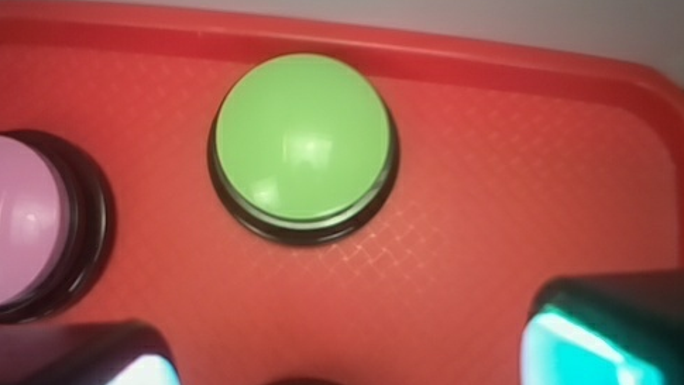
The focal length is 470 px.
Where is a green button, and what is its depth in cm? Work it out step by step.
Position in the image: (303, 140)
Opposite edges: (226, 180), (381, 102)
Apparent span = sqrt((381 - 226)^2 + (180 - 102)^2) = 174 px
Real span: about 7.5 cm
Distance = focal length * real span / apparent span = 470 * 7.5 / 174 = 20.3 cm
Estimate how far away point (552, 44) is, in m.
0.233
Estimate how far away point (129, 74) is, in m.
0.232
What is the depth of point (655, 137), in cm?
24.4
